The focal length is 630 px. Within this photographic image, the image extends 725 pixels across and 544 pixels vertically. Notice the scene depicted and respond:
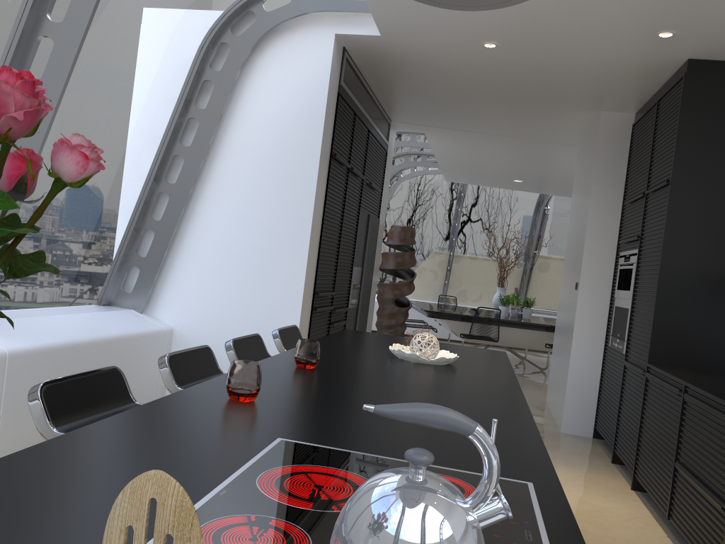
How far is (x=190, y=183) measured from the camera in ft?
15.2

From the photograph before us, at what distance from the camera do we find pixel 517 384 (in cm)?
262

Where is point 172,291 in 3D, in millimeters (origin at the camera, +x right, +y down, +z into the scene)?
(-1436, 147, 4742)

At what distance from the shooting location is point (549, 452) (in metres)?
4.91

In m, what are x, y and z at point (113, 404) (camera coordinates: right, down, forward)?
(-0.76, 0.40, 1.91)

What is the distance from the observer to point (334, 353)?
2.85 m

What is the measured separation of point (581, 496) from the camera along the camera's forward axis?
3946mm

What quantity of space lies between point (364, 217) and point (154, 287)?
223cm

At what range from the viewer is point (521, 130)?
21.9 ft

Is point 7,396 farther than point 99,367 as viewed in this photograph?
No

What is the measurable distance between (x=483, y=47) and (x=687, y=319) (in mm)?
2317

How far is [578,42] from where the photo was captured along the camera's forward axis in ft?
13.5

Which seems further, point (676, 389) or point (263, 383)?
point (676, 389)

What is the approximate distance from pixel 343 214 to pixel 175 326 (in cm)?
167

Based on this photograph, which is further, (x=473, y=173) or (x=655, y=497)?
(x=473, y=173)

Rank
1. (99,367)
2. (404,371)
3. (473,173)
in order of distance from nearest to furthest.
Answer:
1. (404,371)
2. (99,367)
3. (473,173)

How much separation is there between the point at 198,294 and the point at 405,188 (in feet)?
25.8

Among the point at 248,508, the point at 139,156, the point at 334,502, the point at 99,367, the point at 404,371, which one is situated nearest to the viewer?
the point at 248,508

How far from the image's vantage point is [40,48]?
3.23m

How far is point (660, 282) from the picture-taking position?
4.18 metres

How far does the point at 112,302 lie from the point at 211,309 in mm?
769

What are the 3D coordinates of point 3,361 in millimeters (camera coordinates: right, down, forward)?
(-1768, 441, 3089)

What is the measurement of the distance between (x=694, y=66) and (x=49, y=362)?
4390 mm
